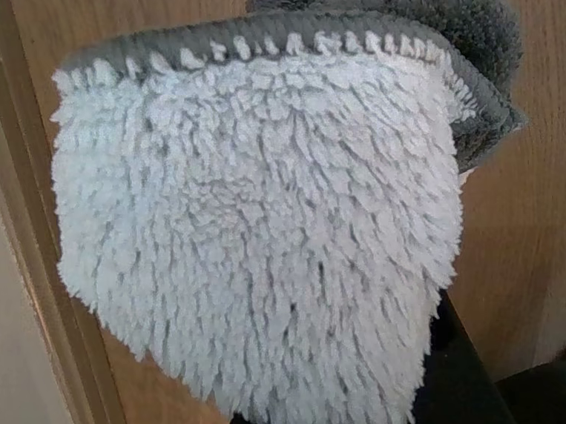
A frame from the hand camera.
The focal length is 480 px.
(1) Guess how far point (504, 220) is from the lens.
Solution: 18.2 in
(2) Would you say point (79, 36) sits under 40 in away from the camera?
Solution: yes
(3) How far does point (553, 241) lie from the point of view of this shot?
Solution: 18.2 in
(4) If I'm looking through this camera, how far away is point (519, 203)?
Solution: 17.9 in
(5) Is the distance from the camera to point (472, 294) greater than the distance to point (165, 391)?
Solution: no
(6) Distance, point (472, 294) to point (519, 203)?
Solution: 4.2 in
